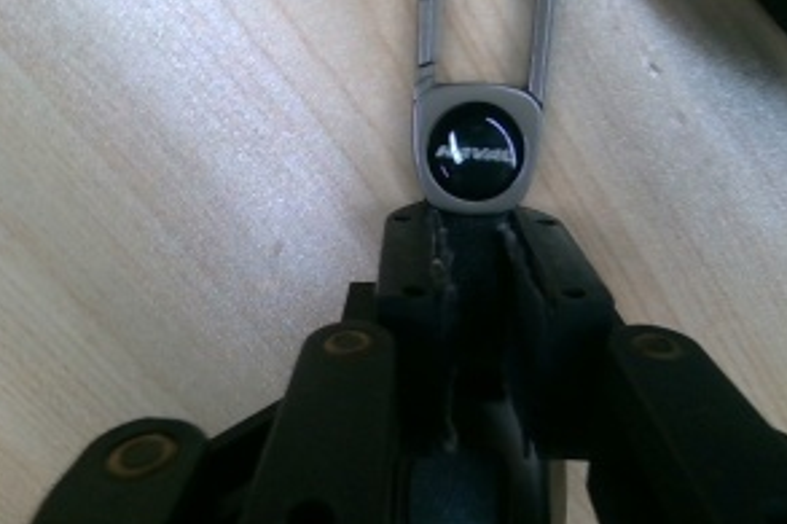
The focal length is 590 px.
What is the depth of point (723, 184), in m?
0.103
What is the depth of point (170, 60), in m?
0.098
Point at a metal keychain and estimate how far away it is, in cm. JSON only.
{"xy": [479, 119], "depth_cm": 8.1}
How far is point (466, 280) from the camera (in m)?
0.086
